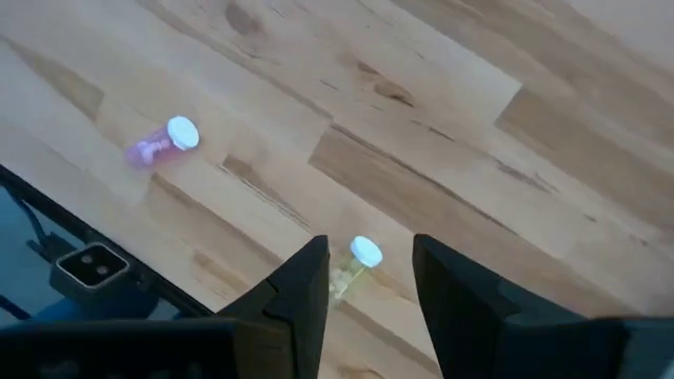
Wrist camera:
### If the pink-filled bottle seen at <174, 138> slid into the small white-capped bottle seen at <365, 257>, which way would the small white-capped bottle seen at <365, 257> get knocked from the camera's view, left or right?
Right

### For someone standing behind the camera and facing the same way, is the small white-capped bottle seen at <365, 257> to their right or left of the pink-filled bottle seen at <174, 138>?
Right

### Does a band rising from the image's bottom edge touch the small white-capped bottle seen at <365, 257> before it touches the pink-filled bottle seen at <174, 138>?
Yes

